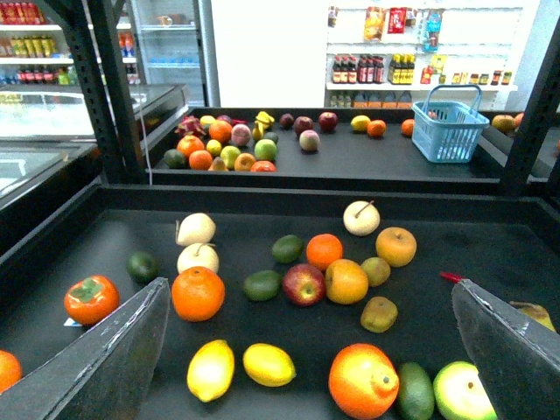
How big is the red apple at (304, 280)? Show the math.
Real size ≈ 7.7 cm
Edge pixels: (304, 263), (304, 305)
Size in the image = 305 - 263 = 42 px
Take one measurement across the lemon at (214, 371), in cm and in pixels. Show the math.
Real size ≈ 6.7 cm
Edge pixels: (191, 360), (231, 380)
Size in the image = sqrt((231 - 191)^2 + (380 - 360)^2) = 45 px
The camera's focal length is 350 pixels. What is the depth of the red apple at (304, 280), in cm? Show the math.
Depth = focal length * real size / size in the image = 350 * 7.7 / 42 = 64.2 cm
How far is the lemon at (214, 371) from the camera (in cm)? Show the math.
Depth = focal length * real size / size in the image = 350 * 6.7 / 45 = 52.1 cm
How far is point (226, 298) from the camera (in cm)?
68.1
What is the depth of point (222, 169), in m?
1.109
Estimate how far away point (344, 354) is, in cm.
49.9
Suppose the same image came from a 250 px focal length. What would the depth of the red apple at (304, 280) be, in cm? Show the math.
Depth = focal length * real size / size in the image = 250 * 7.7 / 42 = 45.8 cm
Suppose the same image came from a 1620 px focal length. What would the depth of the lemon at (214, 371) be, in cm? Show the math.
Depth = focal length * real size / size in the image = 1620 * 6.7 / 45 = 241.2 cm
